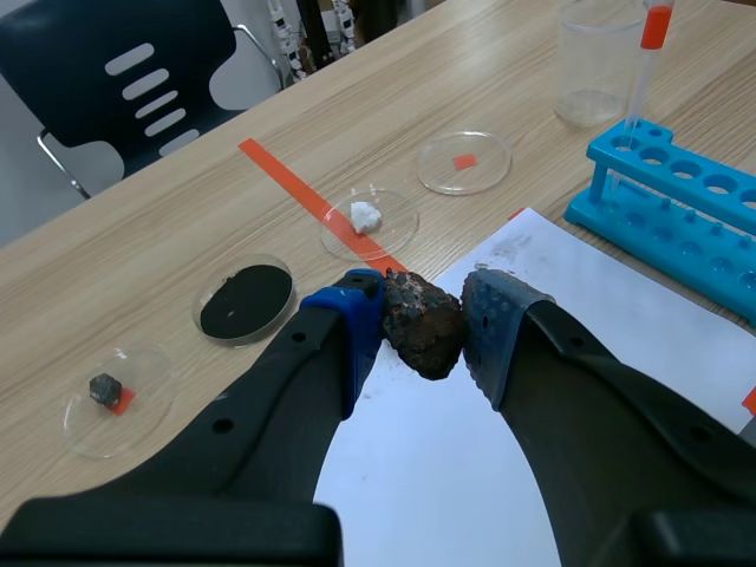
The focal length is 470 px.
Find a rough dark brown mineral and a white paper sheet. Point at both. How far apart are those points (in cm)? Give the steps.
Rough dark brown mineral: at (423, 321), depth ≈ 13.3 cm
White paper sheet: at (429, 483), depth ≈ 28.1 cm
Gap in the image plane ≈ 10.9 cm
Depth gap = 28.1 − 13.3 = 14.8 cm
Straight-line distance = √(gap in the image plane² + depth gap²) = √(10.9² + 14.8²) = 18.4 cm
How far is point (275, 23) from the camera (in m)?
1.82
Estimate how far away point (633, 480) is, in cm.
7.8
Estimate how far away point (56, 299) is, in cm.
44.8
